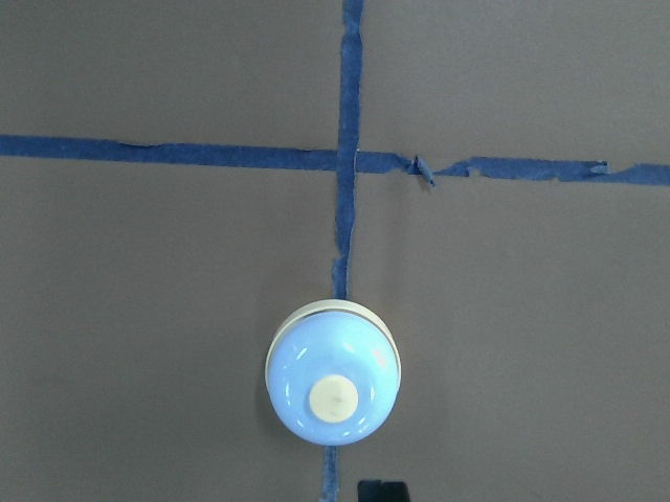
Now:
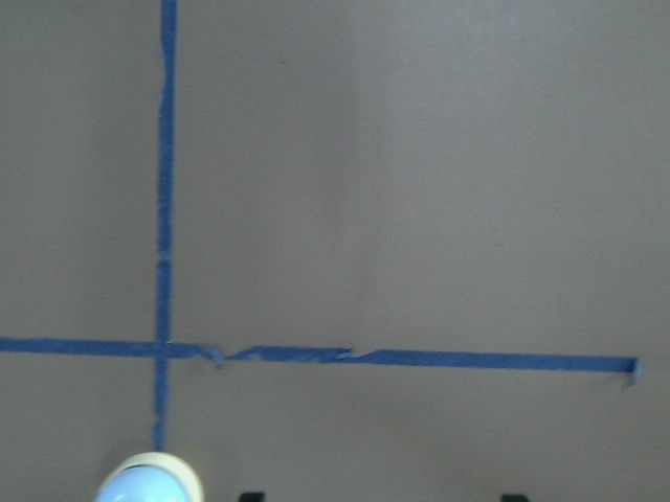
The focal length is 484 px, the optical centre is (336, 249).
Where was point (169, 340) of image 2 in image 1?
[357, 147]
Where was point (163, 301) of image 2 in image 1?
[351, 93]
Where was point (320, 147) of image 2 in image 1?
out of view
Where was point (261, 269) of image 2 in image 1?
[487, 49]
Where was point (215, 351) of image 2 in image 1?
[420, 164]
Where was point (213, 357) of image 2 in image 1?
[416, 171]
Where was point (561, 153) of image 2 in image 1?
out of view
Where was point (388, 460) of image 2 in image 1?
[644, 311]
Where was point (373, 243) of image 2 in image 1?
[641, 16]
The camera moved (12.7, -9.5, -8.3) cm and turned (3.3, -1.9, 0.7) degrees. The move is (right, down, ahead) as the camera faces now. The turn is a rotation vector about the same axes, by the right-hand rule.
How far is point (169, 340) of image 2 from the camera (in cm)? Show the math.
Same point in image 1: (357, 147)
Lens distortion: small
With the camera's turn undone = (357, 147) rotated by (-3.3, 1.9, -0.7) degrees = (372, 175)
Disparity in x = 372 - 169 = 203 px
Pixels from centre = 372 - 336 = 36 px
Depth = (focal length * move right - pixels from centre * move ahead) / disparity = (484 * 12.7 - 36 * (-8.3)) / 203 = (6146.8 - (-298.8)) / 203 = 6445.6 / 203 = 31.8 cm
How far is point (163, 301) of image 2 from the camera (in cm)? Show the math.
Same point in image 1: (351, 93)
Lens distortion: small
With the camera's turn undone = (351, 93) rotated by (-3.3, 1.9, -0.7) degrees = (365, 123)
Disparity in x = 365 - 163 = 202 px
Pixels from centre = 365 - 336 = 29 px
Depth = (focal length * move right - pixels from centre * move ahead) / disparity = (484 * 12.7 - 29 * (-8.3)) / 202 = (6146.8 - (-240.7)) / 202 = 6387.5 / 202 = 31.6 cm
